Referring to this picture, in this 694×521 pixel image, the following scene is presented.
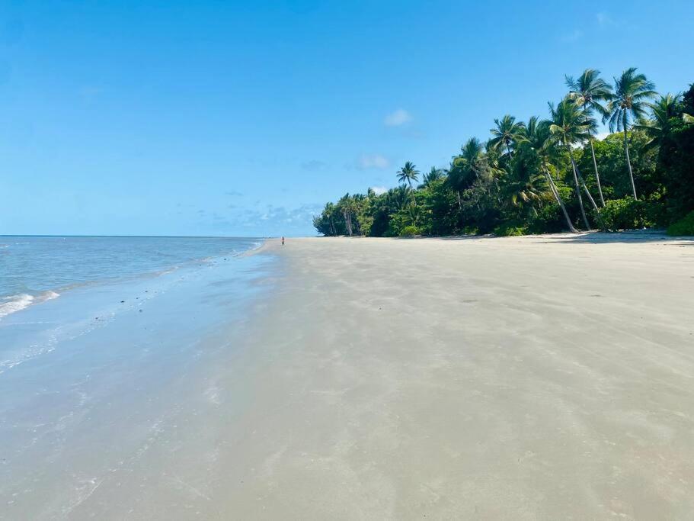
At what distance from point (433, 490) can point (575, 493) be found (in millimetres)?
789

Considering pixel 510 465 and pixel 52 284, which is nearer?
pixel 510 465

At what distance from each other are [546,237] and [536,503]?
126ft

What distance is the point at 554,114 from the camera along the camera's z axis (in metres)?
37.8

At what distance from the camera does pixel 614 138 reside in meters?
45.0

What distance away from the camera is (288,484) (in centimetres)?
248

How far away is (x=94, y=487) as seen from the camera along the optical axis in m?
2.58

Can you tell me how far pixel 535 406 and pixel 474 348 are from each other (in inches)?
65.2

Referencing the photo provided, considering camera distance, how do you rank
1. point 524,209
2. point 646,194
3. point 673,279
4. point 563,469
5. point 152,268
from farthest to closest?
point 524,209 → point 646,194 → point 152,268 → point 673,279 → point 563,469

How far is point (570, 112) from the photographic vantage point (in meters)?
36.6

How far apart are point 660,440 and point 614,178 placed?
4702 cm

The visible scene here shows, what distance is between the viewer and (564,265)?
13.4 meters

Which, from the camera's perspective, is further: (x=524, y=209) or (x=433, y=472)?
(x=524, y=209)

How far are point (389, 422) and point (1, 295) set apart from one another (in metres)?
15.4

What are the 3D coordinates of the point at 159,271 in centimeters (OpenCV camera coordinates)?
(-1027, 63, 2158)

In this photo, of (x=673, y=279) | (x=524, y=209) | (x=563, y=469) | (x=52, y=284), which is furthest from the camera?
(x=524, y=209)

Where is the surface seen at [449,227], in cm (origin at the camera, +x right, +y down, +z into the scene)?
(1516, -487, 5847)

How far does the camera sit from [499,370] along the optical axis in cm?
421

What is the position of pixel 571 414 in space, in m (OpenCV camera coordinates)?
(1.79, 1.23, 3.14)

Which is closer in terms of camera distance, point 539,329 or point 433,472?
point 433,472

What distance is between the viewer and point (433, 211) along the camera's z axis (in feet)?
195

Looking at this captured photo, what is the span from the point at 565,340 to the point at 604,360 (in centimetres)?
78

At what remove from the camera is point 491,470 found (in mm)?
2490
